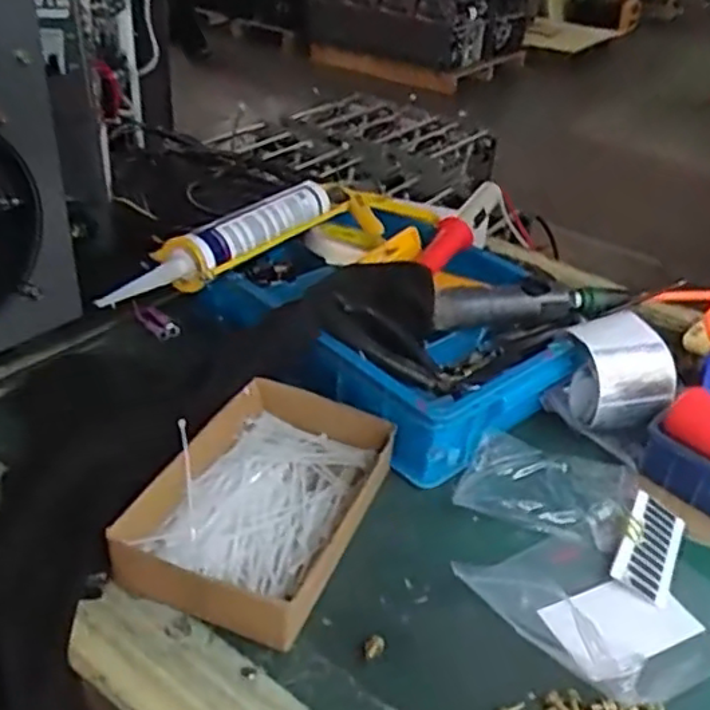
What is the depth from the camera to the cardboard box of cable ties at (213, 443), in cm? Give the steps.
Opposite edges: (309, 391), (187, 614)
True span across the line of sight: about 19.3 cm
Apparent span = sqrt((309 - 187)^2 + (614 - 391)^2) = 254 px
Focal length: about 750 px
Distance = focal length * true span / apparent span = 750 * 19.3 / 254 = 57.0 cm
